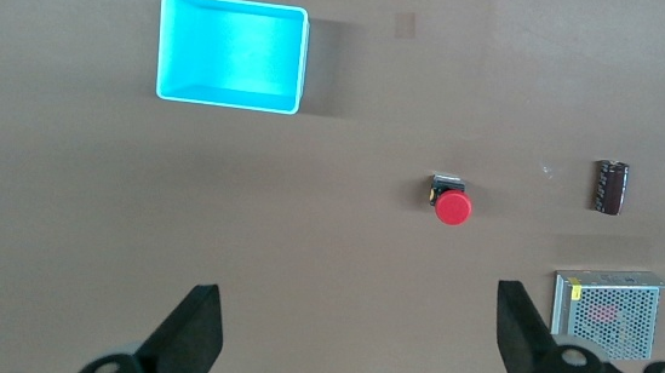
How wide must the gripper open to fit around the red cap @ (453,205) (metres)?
0.039

